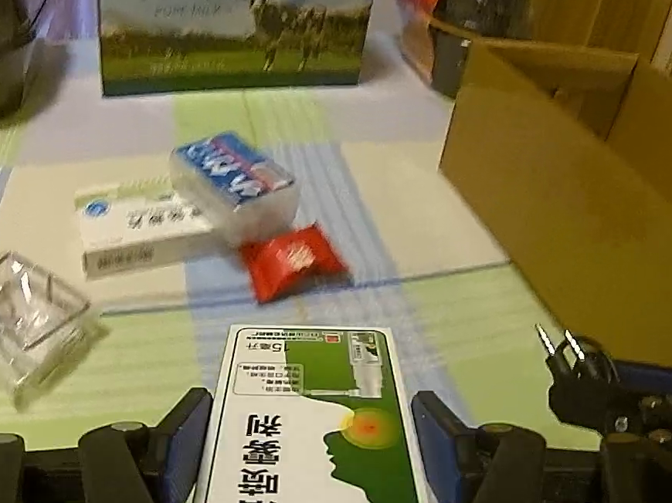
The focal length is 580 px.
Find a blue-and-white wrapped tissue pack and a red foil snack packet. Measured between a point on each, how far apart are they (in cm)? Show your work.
Blue-and-white wrapped tissue pack: at (237, 185), depth ≈ 36.1 cm
Red foil snack packet: at (296, 262), depth ≈ 37.1 cm
Difference in the image plane ≈ 6.2 cm
Depth difference = 37.1 - 36.1 = 1.0 cm
Distance = sqrt(difference in the image plane^2 + depth difference^2) = sqrt(6.2^2 + 1.0^2) = 6.3 cm
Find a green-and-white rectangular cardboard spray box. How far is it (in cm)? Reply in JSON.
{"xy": [318, 436], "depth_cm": 12.3}
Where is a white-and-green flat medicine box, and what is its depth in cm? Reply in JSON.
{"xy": [140, 231], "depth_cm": 36.6}
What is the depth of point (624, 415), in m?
0.175
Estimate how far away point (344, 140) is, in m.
0.528
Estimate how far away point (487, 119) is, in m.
0.425
